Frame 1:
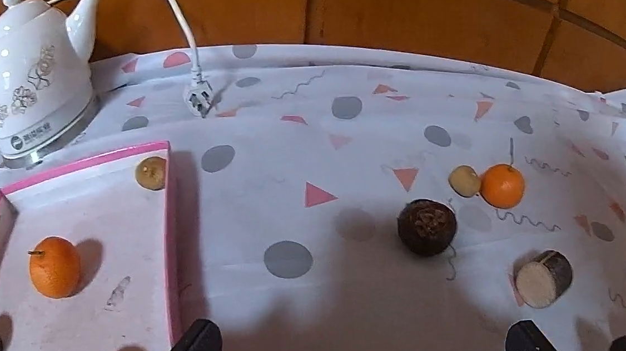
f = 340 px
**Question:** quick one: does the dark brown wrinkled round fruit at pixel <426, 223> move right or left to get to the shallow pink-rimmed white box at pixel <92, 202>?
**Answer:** left

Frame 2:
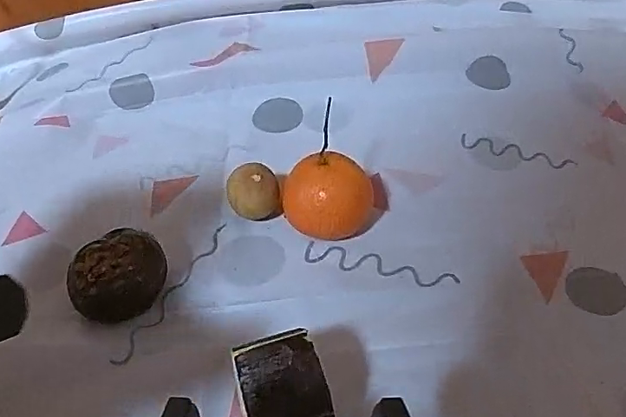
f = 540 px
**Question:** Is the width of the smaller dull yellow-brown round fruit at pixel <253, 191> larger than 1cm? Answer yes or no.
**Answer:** yes

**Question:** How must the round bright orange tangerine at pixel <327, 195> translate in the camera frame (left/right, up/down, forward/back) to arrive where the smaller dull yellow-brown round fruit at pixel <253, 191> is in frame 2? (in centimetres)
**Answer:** left by 3.3, then up by 0.5, then forward by 1.8

